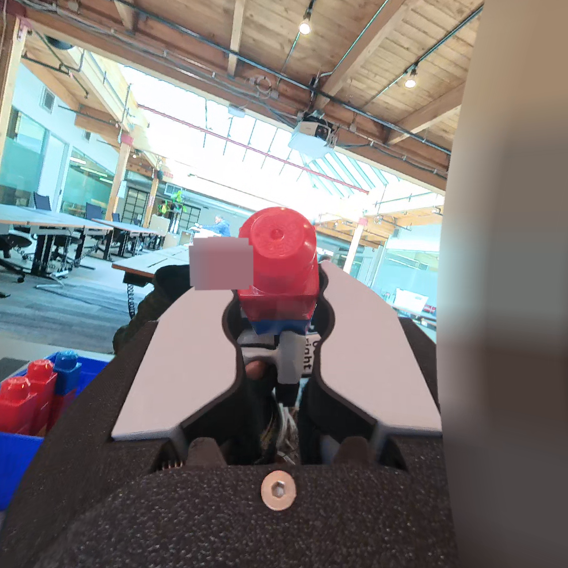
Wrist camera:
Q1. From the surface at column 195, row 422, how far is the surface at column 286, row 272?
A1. 6 cm.

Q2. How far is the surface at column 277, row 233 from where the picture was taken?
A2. 10 cm.

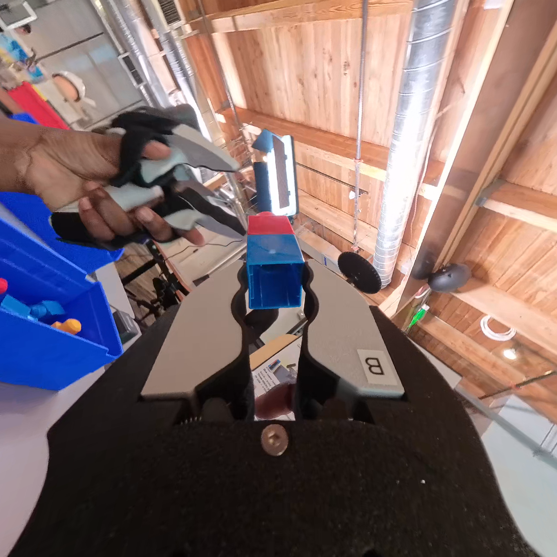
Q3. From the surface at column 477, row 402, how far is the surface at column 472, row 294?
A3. 198 cm.

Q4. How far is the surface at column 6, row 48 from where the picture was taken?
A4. 155 cm.

